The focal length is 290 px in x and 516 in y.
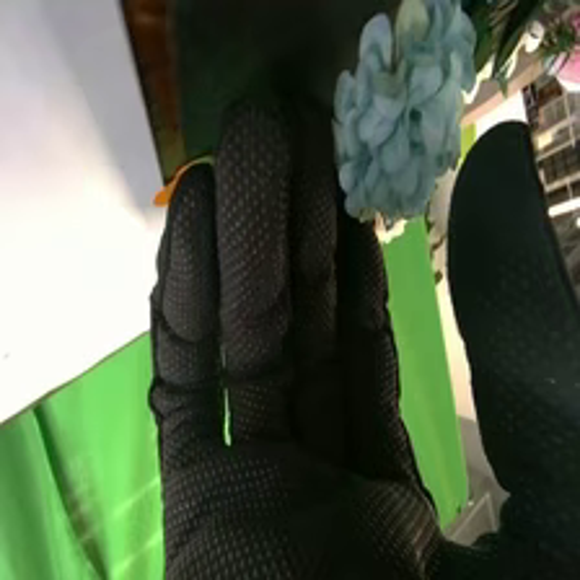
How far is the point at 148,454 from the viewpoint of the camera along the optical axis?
111.2 cm

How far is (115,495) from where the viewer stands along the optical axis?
1067 mm

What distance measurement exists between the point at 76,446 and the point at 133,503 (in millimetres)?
230

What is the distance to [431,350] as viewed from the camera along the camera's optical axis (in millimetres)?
1377

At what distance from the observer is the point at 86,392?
1065mm

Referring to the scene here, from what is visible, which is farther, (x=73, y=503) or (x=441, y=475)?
(x=441, y=475)

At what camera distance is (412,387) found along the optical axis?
131.7cm

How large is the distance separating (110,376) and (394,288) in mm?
1204

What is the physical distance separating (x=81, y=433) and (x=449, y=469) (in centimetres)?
153.3

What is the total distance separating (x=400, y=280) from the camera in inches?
53.85

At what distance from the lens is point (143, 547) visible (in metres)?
1.086

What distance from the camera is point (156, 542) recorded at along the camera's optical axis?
1.100 meters

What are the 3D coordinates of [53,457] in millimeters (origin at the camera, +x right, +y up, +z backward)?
(-844, -335, -1020)

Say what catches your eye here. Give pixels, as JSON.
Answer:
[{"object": "blue bloom", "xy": [405, 110]}]

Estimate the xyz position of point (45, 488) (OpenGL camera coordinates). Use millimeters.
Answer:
(-863, -392, -1011)

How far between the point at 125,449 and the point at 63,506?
21.3 centimetres
